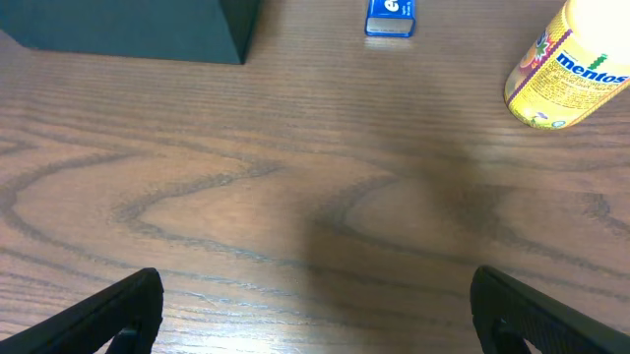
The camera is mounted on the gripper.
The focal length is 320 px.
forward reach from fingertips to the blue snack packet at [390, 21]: 20.7 centimetres
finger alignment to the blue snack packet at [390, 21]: 6.0 centimetres right / 7.8 centimetres up
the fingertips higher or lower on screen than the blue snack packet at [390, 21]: lower
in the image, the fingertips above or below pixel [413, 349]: above
